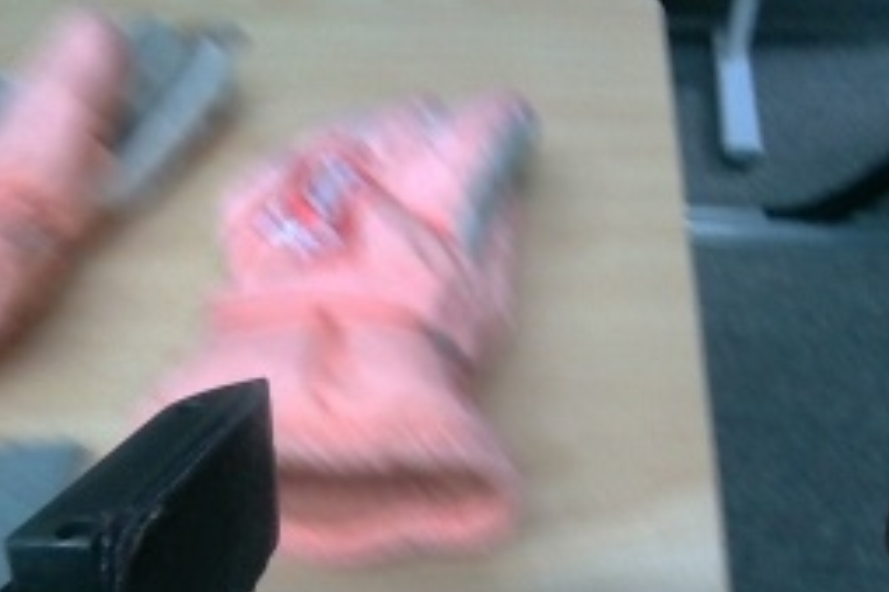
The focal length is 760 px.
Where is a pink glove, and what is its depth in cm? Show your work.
Location: (362, 313)
Edges: (211, 319), (501, 333)
Size in the image = √((501 - 211)² + (333 - 319)²) = 290 px
Real size ≈ 8.0 cm
Distance from the camera = focal length · real size / size in the image = 760 · 8.0 / 290 = 21.0 cm
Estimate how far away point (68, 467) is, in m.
0.21
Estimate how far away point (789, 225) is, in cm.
126.4
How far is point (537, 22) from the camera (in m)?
0.42
